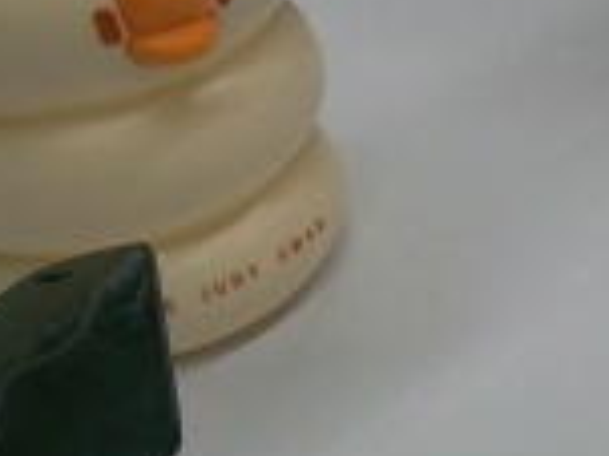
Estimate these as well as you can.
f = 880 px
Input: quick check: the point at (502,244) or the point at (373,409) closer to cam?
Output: point at (373,409)
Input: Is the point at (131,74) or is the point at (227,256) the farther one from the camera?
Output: point at (227,256)
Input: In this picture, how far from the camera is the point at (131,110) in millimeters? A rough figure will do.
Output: 185
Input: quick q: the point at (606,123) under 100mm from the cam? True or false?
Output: False
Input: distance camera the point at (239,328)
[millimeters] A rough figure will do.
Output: 215
